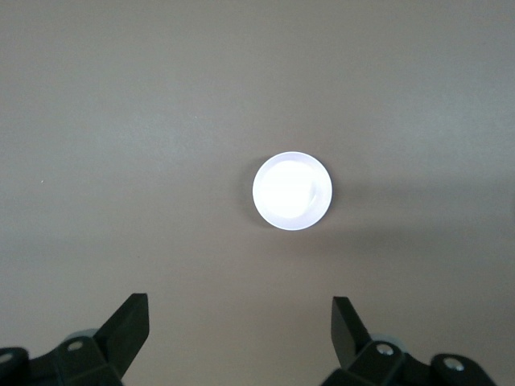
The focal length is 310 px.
> lateral offset of the white bowl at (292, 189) from the gripper fingers? Report lengths in cm.
6.2 cm to the right.
> Forward distance along the approach axis, fingertips to the white bowl? Report lengths in cm.
34.9 cm.
> camera view, up or down, to get the fingers pointed at the white bowl
Up.
